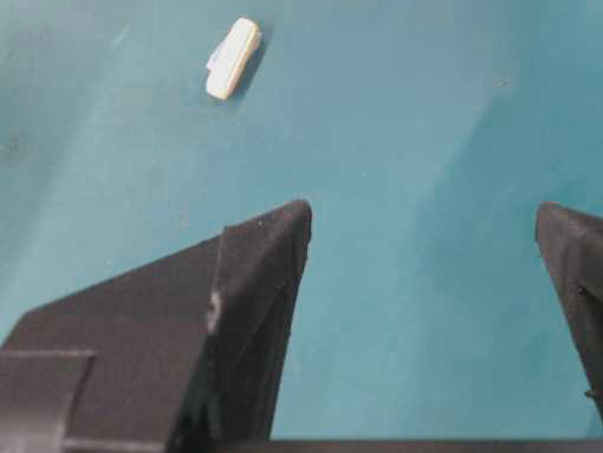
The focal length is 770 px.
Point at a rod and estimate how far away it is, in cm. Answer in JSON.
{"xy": [233, 58], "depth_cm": 21.2}
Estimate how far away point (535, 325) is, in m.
0.223
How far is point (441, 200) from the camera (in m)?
0.223
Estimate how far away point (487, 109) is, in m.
0.228
